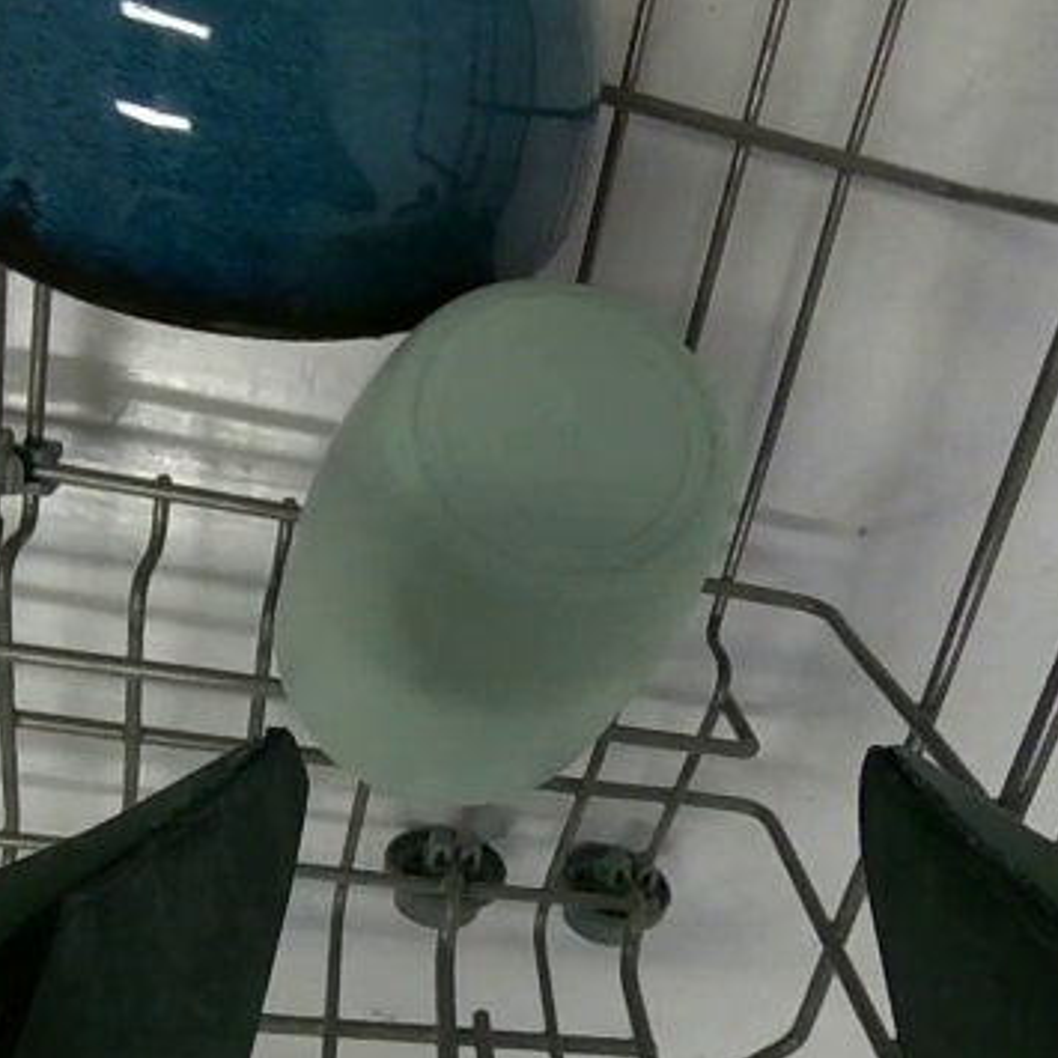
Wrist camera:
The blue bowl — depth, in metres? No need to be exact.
0.15 metres

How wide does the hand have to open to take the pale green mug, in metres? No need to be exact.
0.06 metres

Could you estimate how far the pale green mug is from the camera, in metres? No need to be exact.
0.16 metres

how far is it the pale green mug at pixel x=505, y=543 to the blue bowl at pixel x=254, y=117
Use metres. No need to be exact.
0.07 metres

